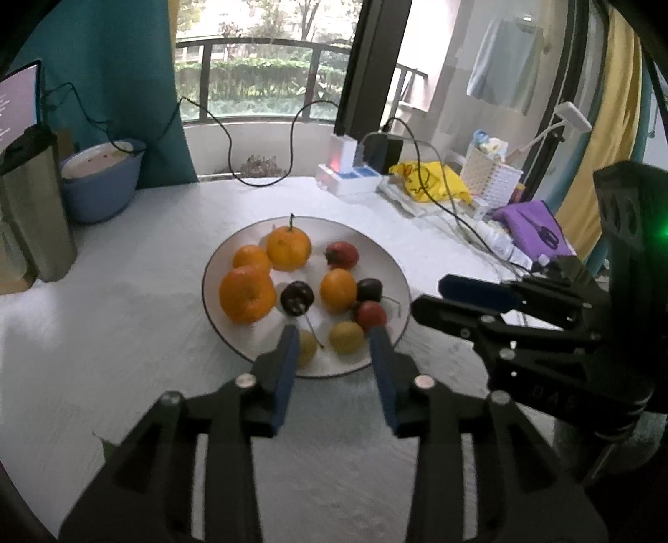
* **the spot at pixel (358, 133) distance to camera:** 450 mm
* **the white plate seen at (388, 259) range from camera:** 252 mm
